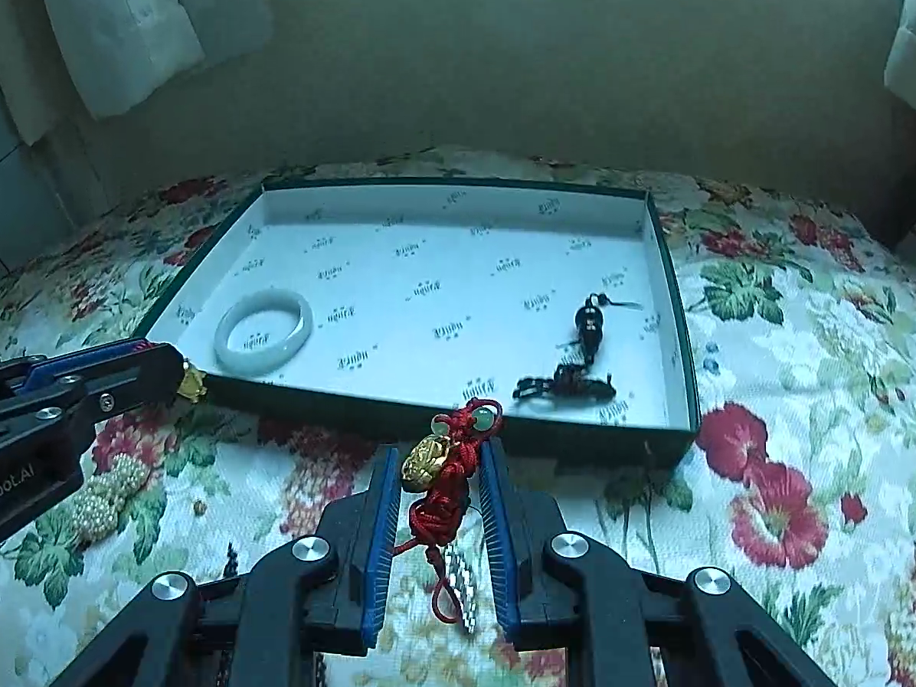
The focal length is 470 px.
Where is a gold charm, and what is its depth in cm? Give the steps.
Location: (428, 456)
Endpoints: (407, 491), (440, 436)
Size in the image = √((440 − 407)² + (491 − 436)²) = 64 px
Real size ≈ 1.7 cm
Depth = focal length × real size / size in the image = 470 × 1.7 / 64 = 12.5 cm
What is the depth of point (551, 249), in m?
0.332
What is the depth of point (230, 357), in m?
0.275
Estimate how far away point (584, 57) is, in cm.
43.9
